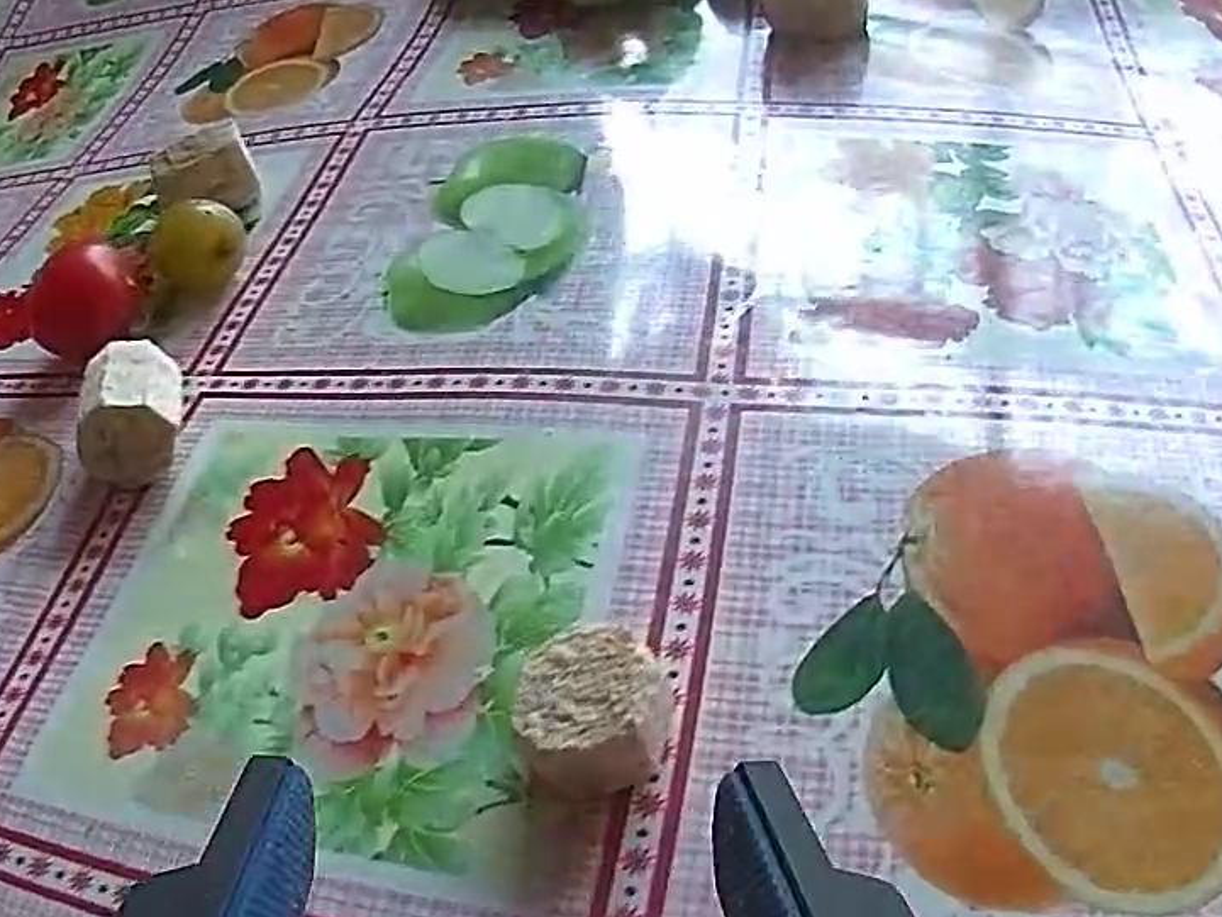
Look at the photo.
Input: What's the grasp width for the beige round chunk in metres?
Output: roughly 0.023 metres
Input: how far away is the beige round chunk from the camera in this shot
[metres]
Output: roughly 0.143 metres
